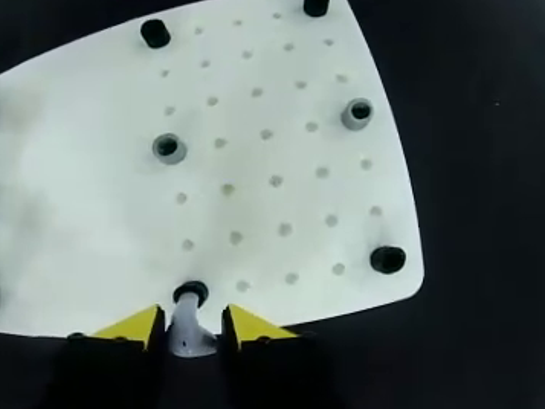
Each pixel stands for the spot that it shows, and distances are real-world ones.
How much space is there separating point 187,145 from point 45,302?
104 mm

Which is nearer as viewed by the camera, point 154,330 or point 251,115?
point 154,330

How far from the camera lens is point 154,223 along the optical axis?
5.05 inches

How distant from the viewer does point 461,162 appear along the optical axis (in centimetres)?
14.1

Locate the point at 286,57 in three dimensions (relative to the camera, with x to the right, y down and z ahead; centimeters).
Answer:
(0.8, -6.6, 13.6)

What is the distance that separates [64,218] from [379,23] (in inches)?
7.36

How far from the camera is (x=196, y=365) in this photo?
129mm

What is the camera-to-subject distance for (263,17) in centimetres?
13.8

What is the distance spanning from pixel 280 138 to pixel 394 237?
0.064 meters

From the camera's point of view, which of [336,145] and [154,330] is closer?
[154,330]

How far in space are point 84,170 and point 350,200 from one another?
11.8 centimetres

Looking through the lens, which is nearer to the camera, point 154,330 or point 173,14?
point 154,330

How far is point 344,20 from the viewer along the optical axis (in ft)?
0.455

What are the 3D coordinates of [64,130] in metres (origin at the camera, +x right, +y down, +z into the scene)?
(-0.100, -0.036, 0.131)

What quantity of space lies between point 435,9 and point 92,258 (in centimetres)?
22.9

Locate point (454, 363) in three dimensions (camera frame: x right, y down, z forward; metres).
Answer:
(0.098, 0.080, 0.132)

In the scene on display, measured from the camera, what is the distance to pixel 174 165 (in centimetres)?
13.1

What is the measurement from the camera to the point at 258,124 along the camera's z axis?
0.436ft

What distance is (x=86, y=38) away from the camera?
13.6 cm

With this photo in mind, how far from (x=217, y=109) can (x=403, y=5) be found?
12.5 centimetres

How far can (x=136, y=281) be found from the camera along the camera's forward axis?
0.126m
